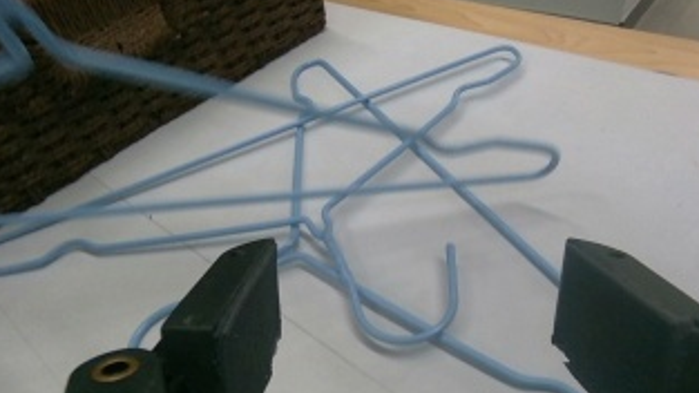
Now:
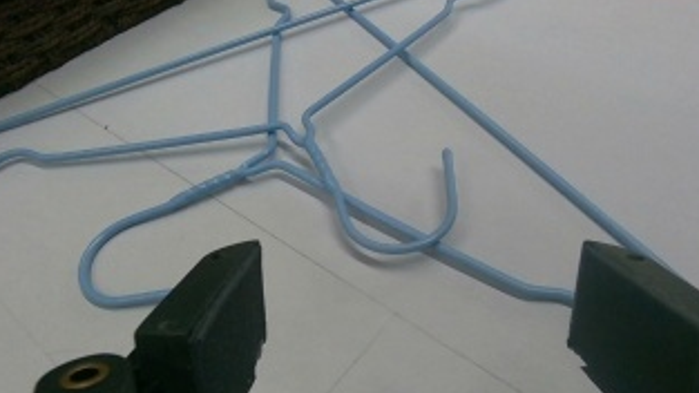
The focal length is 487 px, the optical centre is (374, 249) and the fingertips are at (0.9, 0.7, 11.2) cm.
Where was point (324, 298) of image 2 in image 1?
[340, 384]
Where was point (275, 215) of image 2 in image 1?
[297, 303]
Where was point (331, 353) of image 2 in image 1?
out of view
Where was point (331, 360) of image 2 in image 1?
out of view
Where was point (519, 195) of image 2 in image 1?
[516, 286]
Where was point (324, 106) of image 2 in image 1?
[342, 199]
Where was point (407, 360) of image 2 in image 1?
out of view
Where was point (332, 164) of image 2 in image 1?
[347, 256]
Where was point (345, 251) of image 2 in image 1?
[358, 339]
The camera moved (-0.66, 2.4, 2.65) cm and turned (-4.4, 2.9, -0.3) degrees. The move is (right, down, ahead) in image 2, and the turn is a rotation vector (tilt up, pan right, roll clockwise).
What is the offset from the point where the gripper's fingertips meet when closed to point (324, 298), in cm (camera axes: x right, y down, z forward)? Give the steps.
Same point in image 1: (340, 384)
Lens distortion: small
With the camera's turn undone = (340, 384) rotated by (4.4, -2.9, 0.3) degrees = (315, 345)
Disparity in y = 345 - 298 = 47 px
Pixels from centre = 345 - 249 = 96 px
Depth = (focal length * move down - pixels from centre * move ahead) / disparity = (487 * 2.4 - 96 * 2.65) / 47 = (1168.8 - 254.4) / 47 = 914.4 / 47 = 19.5 cm
Right of the camera = (x - centre x) * depth / focal length = (324 - 374) * 19.5 / 487 = -2.0 cm
Down from the camera = (y - centre y) * depth / focal length = (298 - 249) * 19.5 / 487 = 2.0 cm
Offset = (right, down, depth) - fingertips = (-2.0, 2.0, 19.5) - (0.9, 0.7, 11.2) = (-2.9, 1.3, 8.3) cm
Would the fingertips close on that exact spot? no
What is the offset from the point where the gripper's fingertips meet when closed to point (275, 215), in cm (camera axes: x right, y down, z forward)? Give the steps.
Same point in image 1: (297, 303)
Lens distortion: small
With the camera's turn undone = (297, 303) rotated by (4.4, -2.9, 0.3) degrees = (272, 265)
Disparity in y = 265 - 215 = 50 px
Pixels from centre = 265 - 249 = 16 px
Depth = (focal length * move down - pixels from centre * move ahead) / disparity = (487 * 2.4 - 16 * 2.65) / 50 = (1168.8 - 42.4) / 50 = 1126.4 / 50 = 22.5 cm
Right of the camera = (x - centre x) * depth / focal length = (275 - 374) * 22.5 / 487 = -4.6 cm
Down from the camera = (y - centre y) * depth / focal length = (215 - 249) * 22.5 / 487 = -1.6 cm
Offset = (right, down, depth) - fingertips = (-4.6, -1.6, 22.5) - (0.9, 0.7, 11.2) = (-5.5, -2.3, 11.3) cm
Would the fingertips close on that exact spot? no
